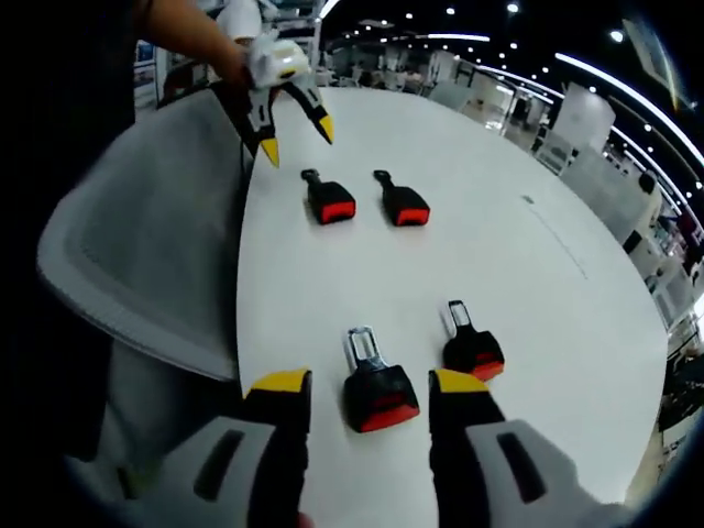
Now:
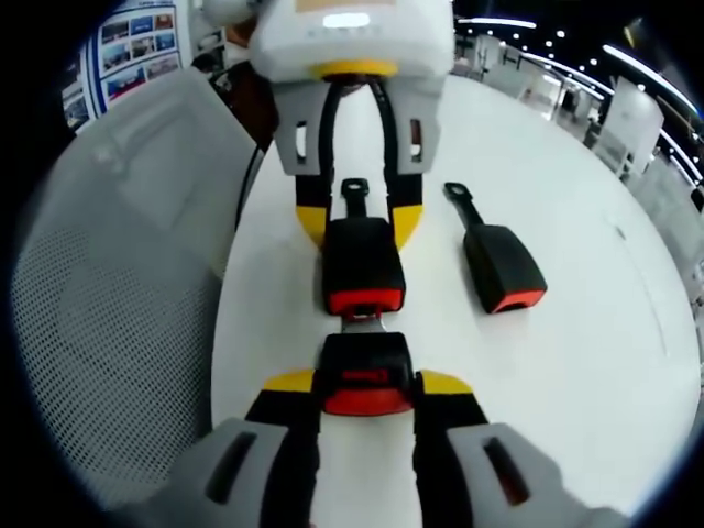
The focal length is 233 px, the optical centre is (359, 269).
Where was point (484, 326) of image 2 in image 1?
[394, 232]
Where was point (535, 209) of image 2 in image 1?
[439, 183]
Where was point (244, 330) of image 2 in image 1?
[260, 240]
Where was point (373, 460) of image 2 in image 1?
[338, 291]
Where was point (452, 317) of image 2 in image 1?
[375, 228]
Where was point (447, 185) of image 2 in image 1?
[375, 171]
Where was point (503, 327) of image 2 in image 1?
[407, 233]
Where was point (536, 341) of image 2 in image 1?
[431, 241]
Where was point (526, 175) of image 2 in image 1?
[438, 165]
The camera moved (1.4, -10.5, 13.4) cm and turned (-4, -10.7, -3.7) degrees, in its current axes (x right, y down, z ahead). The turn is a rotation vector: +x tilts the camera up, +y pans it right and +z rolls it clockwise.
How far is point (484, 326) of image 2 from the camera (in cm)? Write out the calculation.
Same point in image 1: (394, 232)
Lens distortion: too large to triangulate
Depth: about 14.8 cm
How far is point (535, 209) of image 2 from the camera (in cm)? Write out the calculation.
Same point in image 1: (439, 183)
Lens distortion: too large to triangulate
Depth: about 22.7 cm
